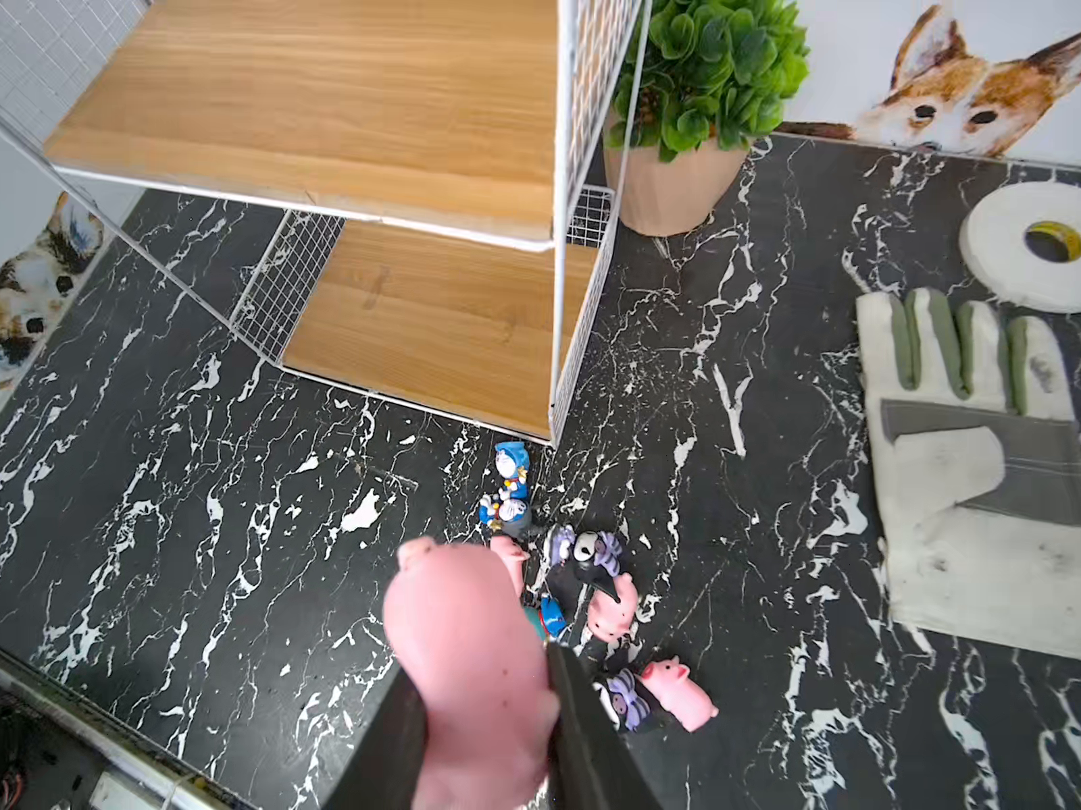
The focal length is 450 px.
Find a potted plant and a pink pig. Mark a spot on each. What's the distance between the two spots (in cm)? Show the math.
Potted plant: at (726, 52), depth ≈ 29.5 cm
Pink pig: at (461, 634), depth ≈ 7.8 cm
Gap across the image ≈ 29.8 cm
Depth gap = 29.5 - 7.8 = 21.7 cm
Distance = √(gap across the image² + depth gap²) = √(29.8² + 21.7²) = 36.9 cm
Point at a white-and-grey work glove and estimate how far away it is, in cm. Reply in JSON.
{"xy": [996, 569], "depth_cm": 32.3}
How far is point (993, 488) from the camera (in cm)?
33.6
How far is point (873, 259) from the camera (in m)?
0.42
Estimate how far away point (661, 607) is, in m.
0.35
